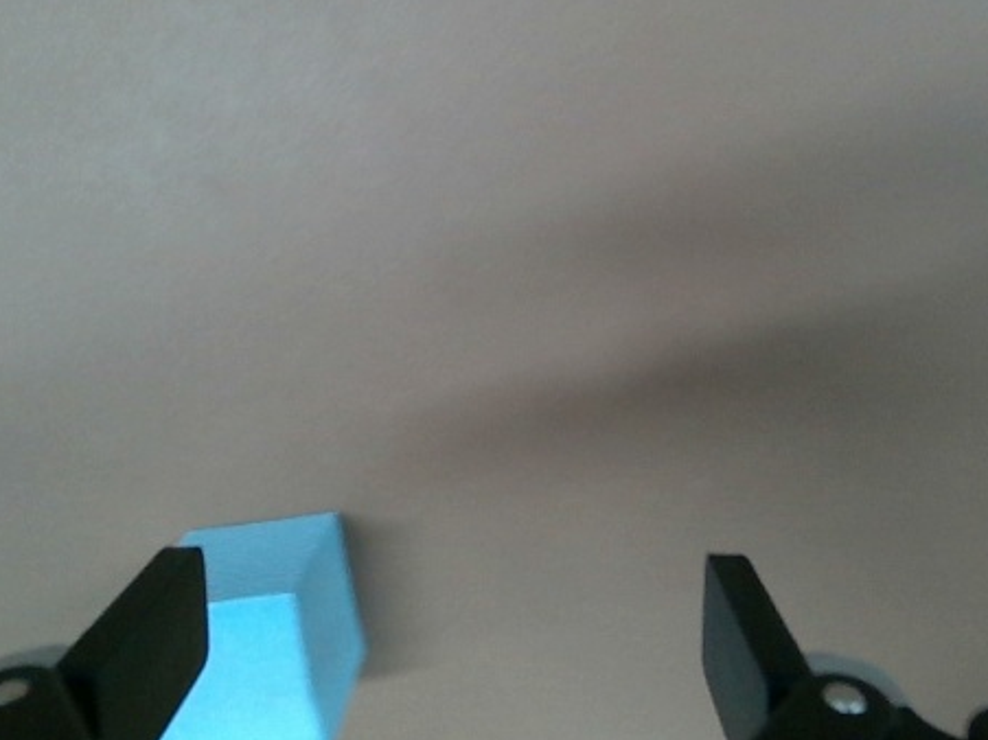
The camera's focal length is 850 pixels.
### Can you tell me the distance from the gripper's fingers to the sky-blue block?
About 14.5 cm

